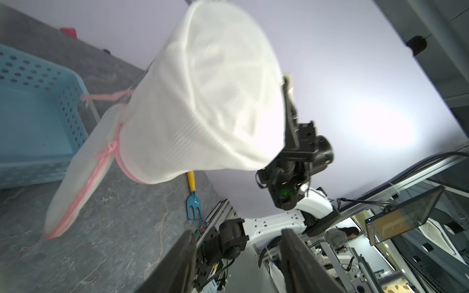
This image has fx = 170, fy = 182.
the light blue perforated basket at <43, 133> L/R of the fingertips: left
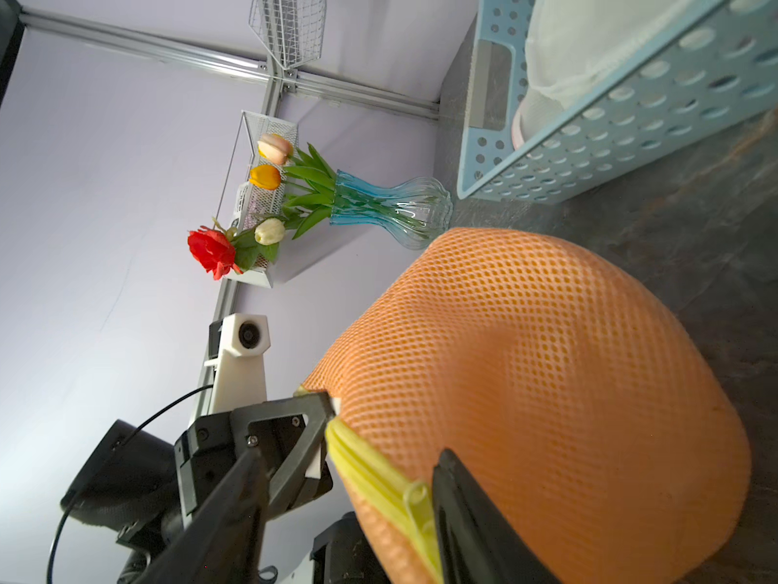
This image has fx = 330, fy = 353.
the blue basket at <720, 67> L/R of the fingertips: right
